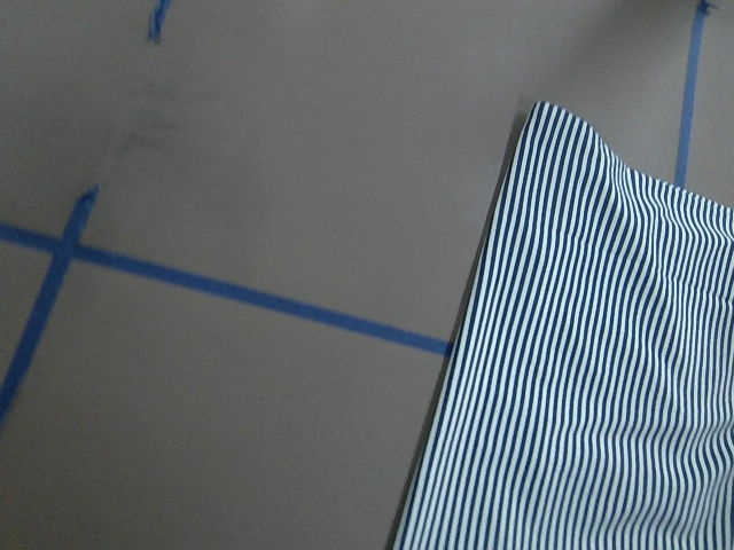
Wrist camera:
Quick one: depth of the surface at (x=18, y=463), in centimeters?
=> 24.5 cm
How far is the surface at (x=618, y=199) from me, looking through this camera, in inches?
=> 13.8 in
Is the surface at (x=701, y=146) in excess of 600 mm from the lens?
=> Nope
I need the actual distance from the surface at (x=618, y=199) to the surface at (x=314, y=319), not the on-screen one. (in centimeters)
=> 21.7 cm
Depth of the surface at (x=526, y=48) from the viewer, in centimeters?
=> 34.8 cm
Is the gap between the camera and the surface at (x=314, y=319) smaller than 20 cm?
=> Nope
